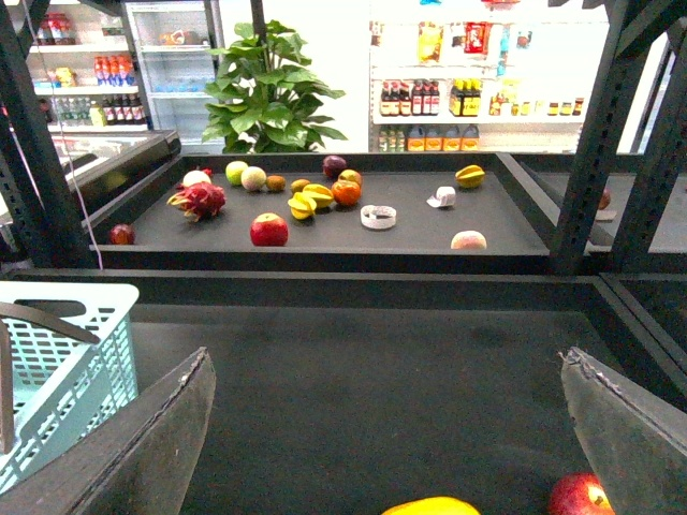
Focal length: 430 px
The camera is separated from the spot at pixel column 350, row 234 by 1120 mm.
The distance between the lens and the spot at pixel column 206, row 310 is 854 mm.
The estimated distance from the spot at pixel column 547, row 350 to the spot at pixel column 172, row 444 is 769 mm.
In terms of distance to the camera, between the spot at pixel column 430, row 190 and the spot at pixel column 205, row 363 the larger belongs to the spot at pixel column 430, row 190.
Depth-wise, of the spot at pixel column 172, row 444 and the spot at pixel column 2, row 101, the nearer is the spot at pixel column 172, row 444.
The spot at pixel column 2, row 101 and the spot at pixel column 205, row 363 sit about 906 mm from each other.
The spot at pixel column 547, row 350 appears at a camera distance of 736 mm.
